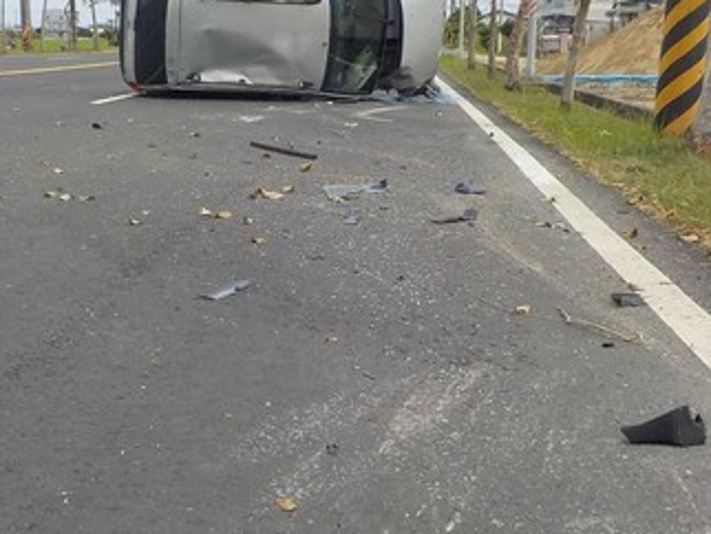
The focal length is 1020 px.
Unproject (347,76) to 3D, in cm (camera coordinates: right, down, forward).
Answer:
(-11, -265, 1421)

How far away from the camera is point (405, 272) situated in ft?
15.3

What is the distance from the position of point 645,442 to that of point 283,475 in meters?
1.04

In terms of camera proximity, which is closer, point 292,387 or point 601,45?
point 292,387

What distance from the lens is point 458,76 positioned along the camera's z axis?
27646mm

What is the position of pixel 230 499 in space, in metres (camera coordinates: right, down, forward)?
(-0.30, 0.57, 2.47)

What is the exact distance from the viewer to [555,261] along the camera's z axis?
5.04 metres

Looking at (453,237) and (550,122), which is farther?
(550,122)

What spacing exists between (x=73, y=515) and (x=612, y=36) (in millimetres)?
42228

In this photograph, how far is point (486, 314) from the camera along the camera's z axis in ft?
13.4

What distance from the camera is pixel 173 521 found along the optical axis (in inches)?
92.7

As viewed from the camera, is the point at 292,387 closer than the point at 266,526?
No

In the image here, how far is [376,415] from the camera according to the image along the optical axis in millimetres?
3028

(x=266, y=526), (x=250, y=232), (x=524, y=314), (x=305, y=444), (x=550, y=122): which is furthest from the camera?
(x=550, y=122)

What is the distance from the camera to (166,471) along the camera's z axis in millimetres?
2595

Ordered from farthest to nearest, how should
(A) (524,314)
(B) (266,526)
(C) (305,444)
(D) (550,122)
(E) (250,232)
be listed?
(D) (550,122), (E) (250,232), (A) (524,314), (C) (305,444), (B) (266,526)

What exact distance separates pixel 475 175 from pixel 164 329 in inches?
179

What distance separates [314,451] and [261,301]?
1.43 m

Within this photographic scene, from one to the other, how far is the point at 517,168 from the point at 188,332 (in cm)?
513

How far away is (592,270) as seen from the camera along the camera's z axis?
16.1ft

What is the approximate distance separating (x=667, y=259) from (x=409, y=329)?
1.94 m

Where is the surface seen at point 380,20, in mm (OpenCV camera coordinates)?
(337, -3344, 13931)

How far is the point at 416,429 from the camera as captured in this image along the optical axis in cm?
295
